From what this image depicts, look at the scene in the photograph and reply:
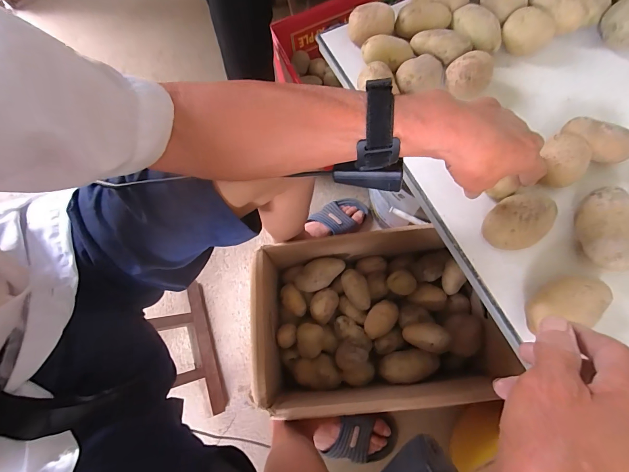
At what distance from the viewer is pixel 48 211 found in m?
0.392

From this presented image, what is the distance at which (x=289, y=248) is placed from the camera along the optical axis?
57.7 cm

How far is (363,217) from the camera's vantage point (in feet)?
2.644

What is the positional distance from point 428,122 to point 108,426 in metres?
0.436

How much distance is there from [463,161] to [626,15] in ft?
1.318

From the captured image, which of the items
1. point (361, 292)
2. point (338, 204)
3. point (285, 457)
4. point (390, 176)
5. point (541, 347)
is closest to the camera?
point (541, 347)

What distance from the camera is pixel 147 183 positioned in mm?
340

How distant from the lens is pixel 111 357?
1.195 feet

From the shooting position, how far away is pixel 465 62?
41.6 centimetres

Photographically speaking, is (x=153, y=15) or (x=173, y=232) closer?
(x=173, y=232)

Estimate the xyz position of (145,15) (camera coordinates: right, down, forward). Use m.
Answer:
(-0.538, -0.702, 1.022)

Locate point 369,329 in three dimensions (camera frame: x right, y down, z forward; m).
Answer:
(0.105, 0.179, 0.611)

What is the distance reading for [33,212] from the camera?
1.271ft

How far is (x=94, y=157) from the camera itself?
0.715ft

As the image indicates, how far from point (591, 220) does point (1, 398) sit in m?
0.619

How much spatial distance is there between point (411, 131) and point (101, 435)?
0.425 meters

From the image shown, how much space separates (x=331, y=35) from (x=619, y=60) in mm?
412

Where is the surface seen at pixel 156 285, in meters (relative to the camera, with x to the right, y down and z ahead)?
(-0.201, 0.062, 0.407)

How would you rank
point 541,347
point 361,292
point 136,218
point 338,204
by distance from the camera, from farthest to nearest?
point 338,204 > point 361,292 > point 136,218 > point 541,347

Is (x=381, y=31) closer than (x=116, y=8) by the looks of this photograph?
Yes

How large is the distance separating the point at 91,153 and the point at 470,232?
1.285ft

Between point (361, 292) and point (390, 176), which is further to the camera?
point (361, 292)

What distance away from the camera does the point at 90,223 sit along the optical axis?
36.3 cm
